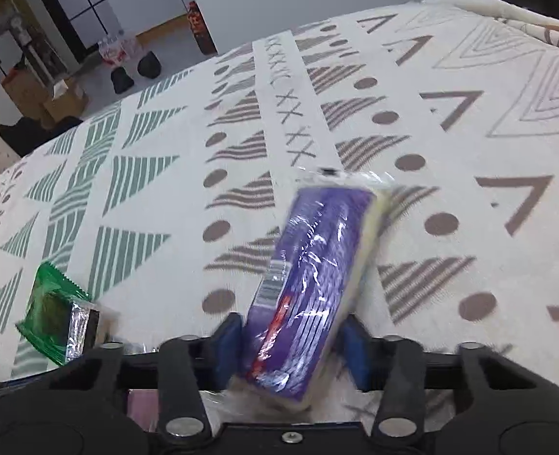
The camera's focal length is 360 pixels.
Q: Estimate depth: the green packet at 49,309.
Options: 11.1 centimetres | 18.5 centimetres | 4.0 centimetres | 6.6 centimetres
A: 18.5 centimetres
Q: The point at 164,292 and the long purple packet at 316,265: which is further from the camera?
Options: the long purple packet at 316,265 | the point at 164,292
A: the point at 164,292
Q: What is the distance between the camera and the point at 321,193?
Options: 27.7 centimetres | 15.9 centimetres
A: 15.9 centimetres
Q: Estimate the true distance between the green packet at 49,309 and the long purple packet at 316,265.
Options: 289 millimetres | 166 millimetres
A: 166 millimetres
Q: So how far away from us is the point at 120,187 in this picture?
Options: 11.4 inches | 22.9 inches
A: 11.4 inches
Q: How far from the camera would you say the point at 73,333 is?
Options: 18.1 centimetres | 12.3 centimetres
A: 18.1 centimetres
